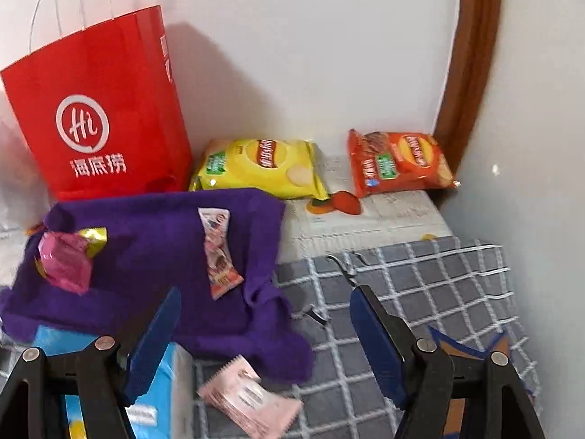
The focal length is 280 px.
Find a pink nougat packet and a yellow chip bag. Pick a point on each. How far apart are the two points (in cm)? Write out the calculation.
Pink nougat packet: at (263, 414), depth ≈ 18.2 cm
Yellow chip bag: at (281, 168), depth ≈ 38.7 cm
Offset in the image plane ≈ 22.7 cm
Depth offset = 38.7 - 18.2 = 20.5 cm
Distance = √(offset in the image plane² + depth offset²) = √(22.7² + 20.5²) = 30.6 cm
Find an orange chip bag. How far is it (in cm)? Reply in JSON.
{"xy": [388, 162], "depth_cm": 39.2}
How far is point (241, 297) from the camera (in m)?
0.266
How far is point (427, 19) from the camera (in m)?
0.301
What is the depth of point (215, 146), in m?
0.412
